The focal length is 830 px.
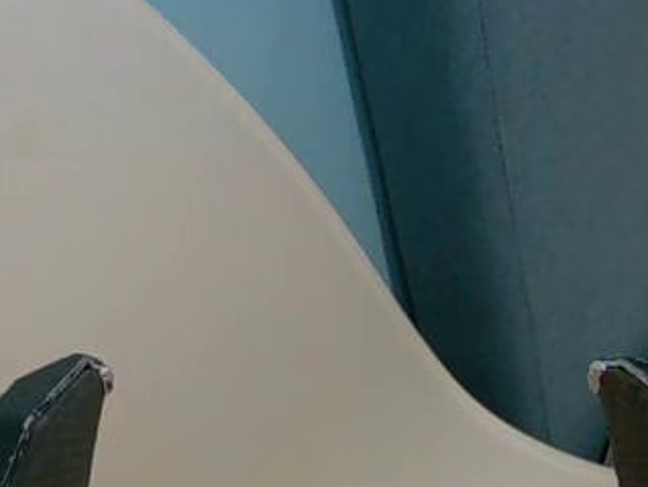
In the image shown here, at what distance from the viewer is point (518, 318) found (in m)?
0.51

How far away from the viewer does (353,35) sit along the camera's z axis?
0.48 m

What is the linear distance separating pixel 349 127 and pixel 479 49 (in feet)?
0.29

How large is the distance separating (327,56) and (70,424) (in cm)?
39.9

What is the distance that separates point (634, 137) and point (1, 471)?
49.2 cm

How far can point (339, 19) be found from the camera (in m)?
0.48

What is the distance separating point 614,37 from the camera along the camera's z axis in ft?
1.59

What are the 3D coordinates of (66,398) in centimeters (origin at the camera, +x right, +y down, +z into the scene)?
(-3.0, 1.8, 9.4)

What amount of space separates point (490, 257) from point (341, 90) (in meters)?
0.13

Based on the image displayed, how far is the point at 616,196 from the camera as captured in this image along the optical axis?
1.670ft

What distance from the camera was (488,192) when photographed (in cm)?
48.1

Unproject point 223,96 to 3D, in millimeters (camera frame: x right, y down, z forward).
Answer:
(-49, -71, 405)

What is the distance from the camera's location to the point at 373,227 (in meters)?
0.52

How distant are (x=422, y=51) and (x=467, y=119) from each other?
0.144 feet

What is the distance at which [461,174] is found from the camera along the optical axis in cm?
48.0

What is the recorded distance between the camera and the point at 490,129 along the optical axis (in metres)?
0.46

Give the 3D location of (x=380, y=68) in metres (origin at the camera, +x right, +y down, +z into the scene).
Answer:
(0.032, -0.100, 0.482)
